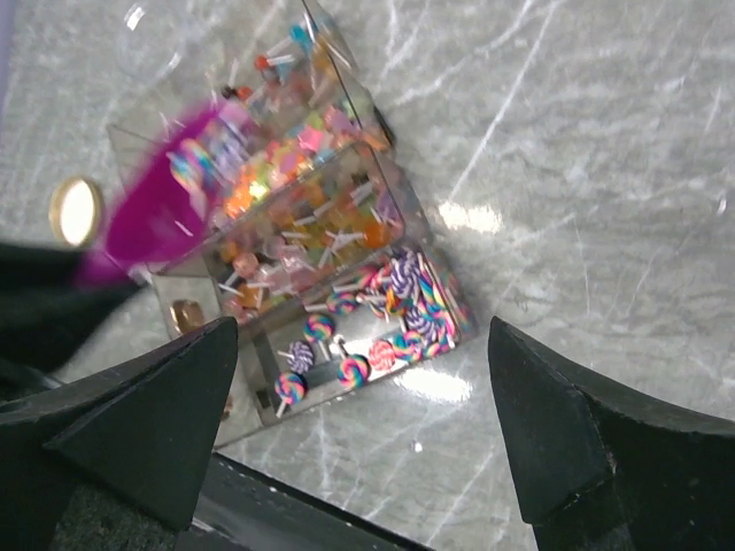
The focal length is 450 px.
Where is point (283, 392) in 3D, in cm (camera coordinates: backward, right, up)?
(-39.5, -8.2, -10.4)

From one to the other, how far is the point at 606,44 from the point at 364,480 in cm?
37.1

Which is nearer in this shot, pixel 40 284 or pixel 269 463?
pixel 40 284

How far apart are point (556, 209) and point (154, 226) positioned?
26.7 centimetres

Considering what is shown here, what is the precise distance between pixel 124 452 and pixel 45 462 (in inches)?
0.83

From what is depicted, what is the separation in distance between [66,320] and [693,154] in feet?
1.295

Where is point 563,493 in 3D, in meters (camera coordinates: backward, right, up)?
(-0.087, 0.036, -0.043)

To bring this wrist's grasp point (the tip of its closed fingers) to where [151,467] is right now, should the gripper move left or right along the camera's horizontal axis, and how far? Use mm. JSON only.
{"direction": "left", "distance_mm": 42}

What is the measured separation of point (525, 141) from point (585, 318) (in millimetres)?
132

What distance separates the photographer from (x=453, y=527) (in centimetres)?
33.6

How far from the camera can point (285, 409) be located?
1.313 feet

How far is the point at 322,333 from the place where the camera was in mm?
380

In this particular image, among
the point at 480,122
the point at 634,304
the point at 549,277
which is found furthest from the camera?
the point at 480,122

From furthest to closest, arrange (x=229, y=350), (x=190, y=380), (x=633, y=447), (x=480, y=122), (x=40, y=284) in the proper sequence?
1. (x=480, y=122)
2. (x=40, y=284)
3. (x=229, y=350)
4. (x=190, y=380)
5. (x=633, y=447)

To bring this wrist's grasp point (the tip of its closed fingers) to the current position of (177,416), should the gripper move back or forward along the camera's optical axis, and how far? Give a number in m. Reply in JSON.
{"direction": "back", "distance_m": 0.044}

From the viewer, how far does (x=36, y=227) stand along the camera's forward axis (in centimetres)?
58.3

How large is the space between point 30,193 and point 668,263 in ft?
2.367

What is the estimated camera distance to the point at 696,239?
0.278 meters

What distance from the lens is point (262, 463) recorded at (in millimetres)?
413

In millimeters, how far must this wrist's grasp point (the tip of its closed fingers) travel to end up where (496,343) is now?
44

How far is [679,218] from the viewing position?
0.928 feet

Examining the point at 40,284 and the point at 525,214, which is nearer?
the point at 40,284

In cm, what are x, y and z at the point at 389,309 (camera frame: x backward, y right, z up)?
(-33.5, 1.0, -2.7)

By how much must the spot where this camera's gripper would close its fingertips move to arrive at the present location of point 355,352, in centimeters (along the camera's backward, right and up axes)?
(-22.5, -1.2, -4.8)

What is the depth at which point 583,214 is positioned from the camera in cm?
30.6

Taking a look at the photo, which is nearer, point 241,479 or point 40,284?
point 40,284

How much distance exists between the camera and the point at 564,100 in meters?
0.315
